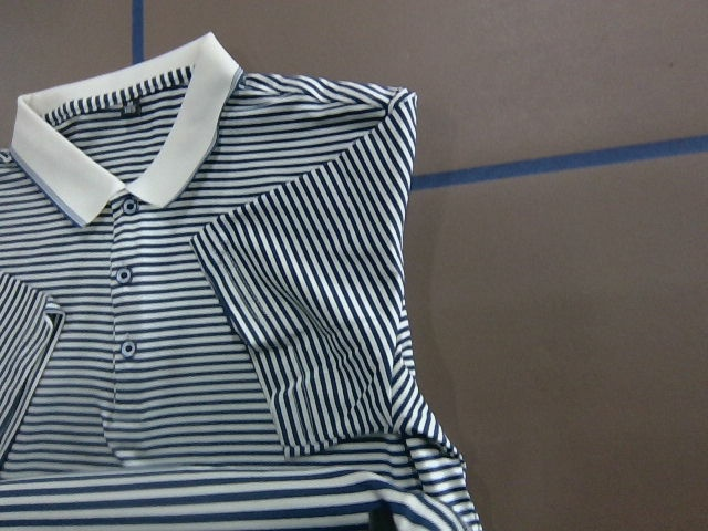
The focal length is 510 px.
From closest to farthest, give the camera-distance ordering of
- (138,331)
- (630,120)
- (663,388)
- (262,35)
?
(663,388) → (630,120) → (138,331) → (262,35)

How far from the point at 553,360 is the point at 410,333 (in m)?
0.08

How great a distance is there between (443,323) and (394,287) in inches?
1.55

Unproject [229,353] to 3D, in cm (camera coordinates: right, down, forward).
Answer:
(-8.1, 5.8, 32.8)

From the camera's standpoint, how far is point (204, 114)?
1.178 ft

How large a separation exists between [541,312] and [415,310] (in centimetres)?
7.4

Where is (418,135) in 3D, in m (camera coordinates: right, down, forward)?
(0.042, -0.084, 0.336)

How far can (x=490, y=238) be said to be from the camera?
0.32 m

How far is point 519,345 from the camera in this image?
11.91 inches

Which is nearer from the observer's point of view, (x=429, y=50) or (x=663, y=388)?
(x=663, y=388)

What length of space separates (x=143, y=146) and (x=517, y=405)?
12.15 inches

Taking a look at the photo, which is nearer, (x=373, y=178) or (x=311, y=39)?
(x=373, y=178)

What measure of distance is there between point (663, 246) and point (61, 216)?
1.317ft

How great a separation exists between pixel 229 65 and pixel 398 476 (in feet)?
0.96

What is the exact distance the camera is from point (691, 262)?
0.29 m

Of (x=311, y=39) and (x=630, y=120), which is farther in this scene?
(x=311, y=39)

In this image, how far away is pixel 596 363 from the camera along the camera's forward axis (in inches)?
11.52

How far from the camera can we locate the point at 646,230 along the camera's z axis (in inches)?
11.77

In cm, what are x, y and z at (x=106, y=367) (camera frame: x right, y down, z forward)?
(-16.8, 7.0, 34.6)

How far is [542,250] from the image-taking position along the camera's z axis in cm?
30.9

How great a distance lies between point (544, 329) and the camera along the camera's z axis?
11.86 inches

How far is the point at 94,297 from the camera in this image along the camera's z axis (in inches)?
14.03

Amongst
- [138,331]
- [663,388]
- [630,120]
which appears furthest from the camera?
[138,331]
